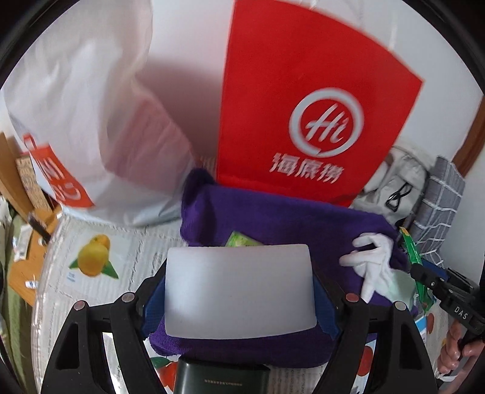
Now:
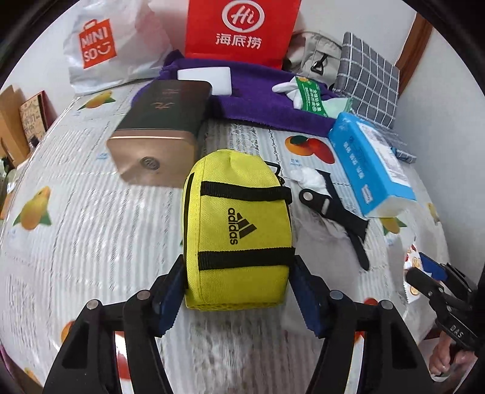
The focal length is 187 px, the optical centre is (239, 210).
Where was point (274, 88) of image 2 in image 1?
[343, 261]
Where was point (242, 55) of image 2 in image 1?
[306, 190]
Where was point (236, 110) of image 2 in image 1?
[292, 365]
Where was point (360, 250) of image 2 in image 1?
out of view
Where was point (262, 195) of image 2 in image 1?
out of view
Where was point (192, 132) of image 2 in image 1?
out of view
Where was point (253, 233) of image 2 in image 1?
out of view
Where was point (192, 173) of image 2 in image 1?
out of view
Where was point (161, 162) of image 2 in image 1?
out of view
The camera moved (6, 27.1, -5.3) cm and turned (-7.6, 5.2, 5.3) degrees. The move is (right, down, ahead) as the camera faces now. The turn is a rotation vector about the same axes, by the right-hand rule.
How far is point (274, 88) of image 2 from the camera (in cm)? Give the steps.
Same point in image 1: (343, 261)
Lens distortion: too large to triangulate
Depth ≈ 30.7 cm
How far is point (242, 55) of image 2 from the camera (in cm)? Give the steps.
Same point in image 1: (306, 190)
Lens distortion: too large to triangulate
Depth ≈ 30.2 cm
